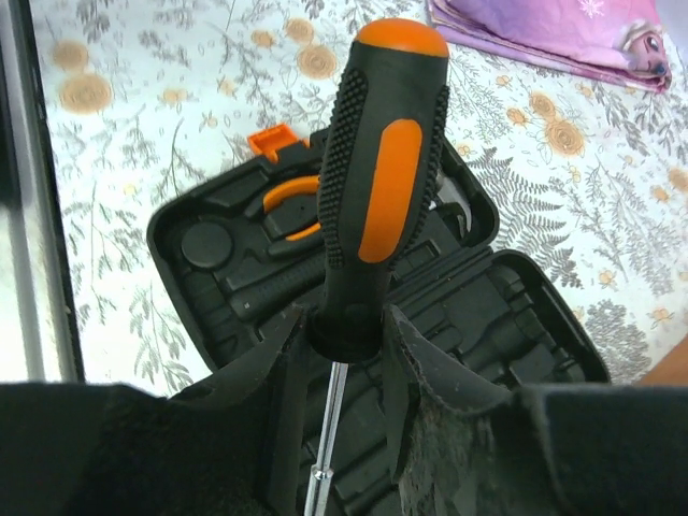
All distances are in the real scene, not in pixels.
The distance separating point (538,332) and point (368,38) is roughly 0.316 m.
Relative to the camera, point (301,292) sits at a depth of 0.304 m.
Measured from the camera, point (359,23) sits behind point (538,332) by 0.080 m.
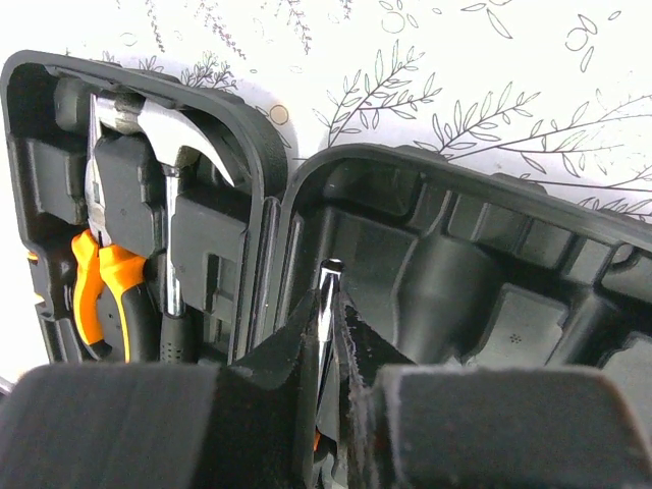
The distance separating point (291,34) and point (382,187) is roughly 0.068 m.
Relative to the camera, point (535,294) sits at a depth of 0.127 m.
